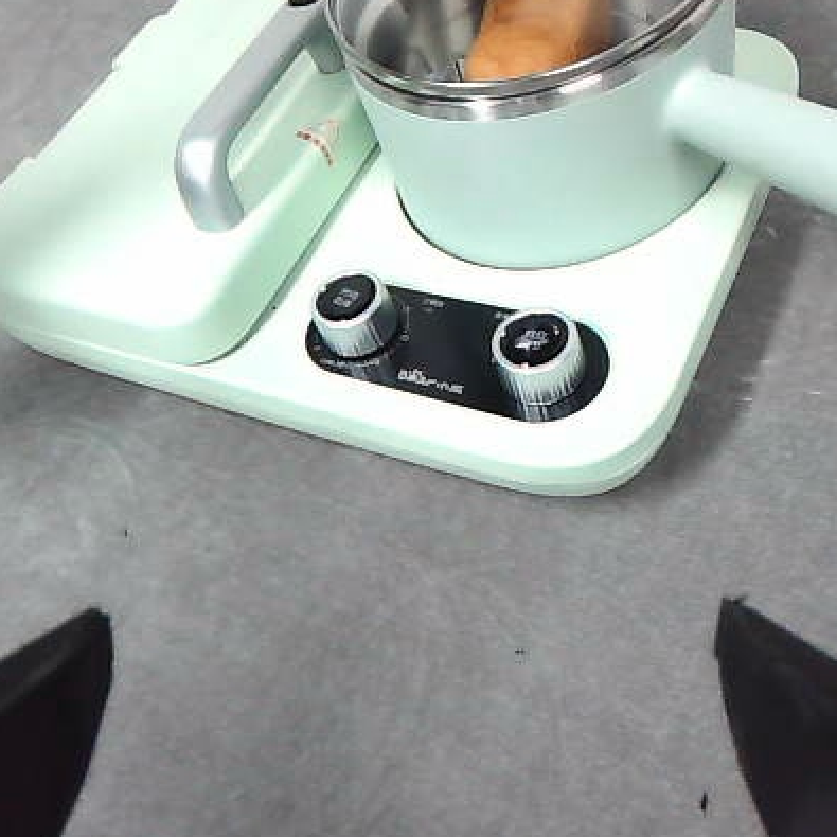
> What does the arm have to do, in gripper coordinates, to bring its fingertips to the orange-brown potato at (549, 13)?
Right: 5.3 centimeters, up: 8.0 centimeters and forward: 29.8 centimeters
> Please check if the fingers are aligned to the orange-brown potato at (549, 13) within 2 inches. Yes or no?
No
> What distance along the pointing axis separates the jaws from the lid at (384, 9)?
About 33.4 centimeters
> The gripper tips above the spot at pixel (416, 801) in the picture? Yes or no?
Yes
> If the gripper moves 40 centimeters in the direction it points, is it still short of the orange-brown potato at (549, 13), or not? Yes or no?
No
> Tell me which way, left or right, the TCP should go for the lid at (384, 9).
Left
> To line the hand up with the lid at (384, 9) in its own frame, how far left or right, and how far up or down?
Left: 1.2 centimeters and up: 8.3 centimeters
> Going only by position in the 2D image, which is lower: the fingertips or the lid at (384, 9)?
The fingertips
